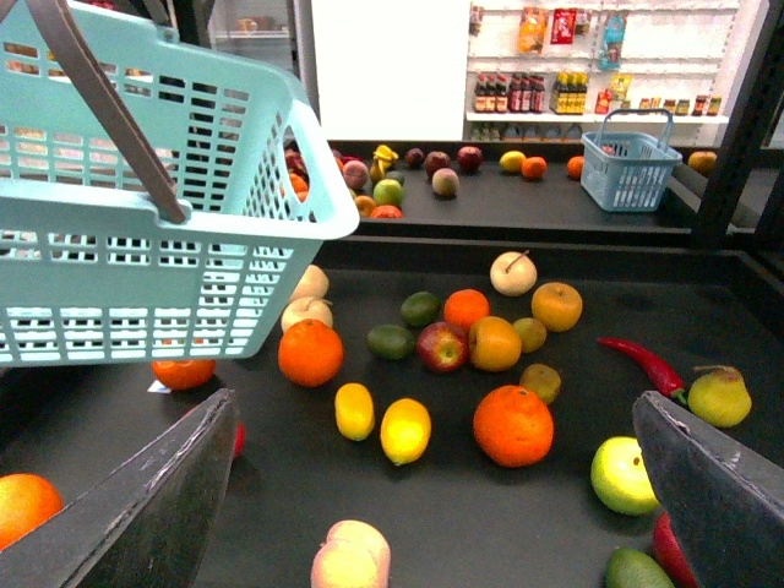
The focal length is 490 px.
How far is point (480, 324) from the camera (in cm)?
77.8
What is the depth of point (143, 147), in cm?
25.0
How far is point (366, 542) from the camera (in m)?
0.470
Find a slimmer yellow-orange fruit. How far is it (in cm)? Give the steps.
Position in the image: (353, 412)
Edge pixels: (354, 382), (354, 440)
Span in pixels = 440 - 382 = 58 px
True span ≈ 7.8 cm
Depth = focal length * true span / span in pixels = 490 * 7.8 / 58 = 65.9 cm
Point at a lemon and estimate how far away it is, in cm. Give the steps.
Position in the image: (407, 430)
Edge pixels: (406, 398), (406, 463)
Span in pixels = 463 - 398 = 65 px
True span ≈ 8.3 cm
Depth = focal length * true span / span in pixels = 490 * 8.3 / 65 = 62.6 cm
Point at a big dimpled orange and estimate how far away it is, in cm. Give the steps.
Position in the image: (515, 425)
Edge pixels: (484, 397), (545, 458)
Span in pixels = sqrt((545 - 484)^2 + (458 - 397)^2) = 86 px
True span ≈ 10.2 cm
Depth = focal length * true span / span in pixels = 490 * 10.2 / 86 = 58.1 cm
